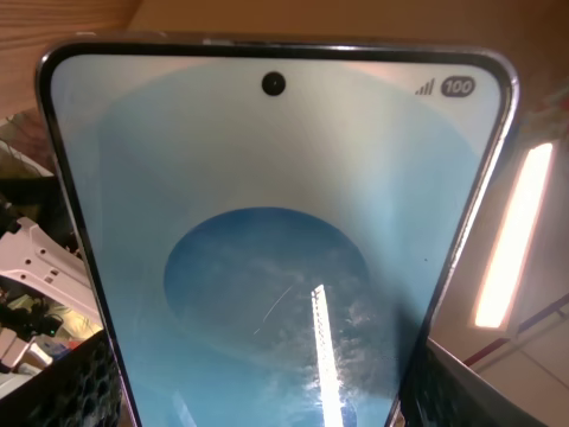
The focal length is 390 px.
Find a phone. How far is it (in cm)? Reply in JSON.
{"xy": [275, 165], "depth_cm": 6.1}
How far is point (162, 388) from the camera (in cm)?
9.1
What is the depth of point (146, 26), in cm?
81.8
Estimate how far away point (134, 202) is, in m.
0.07
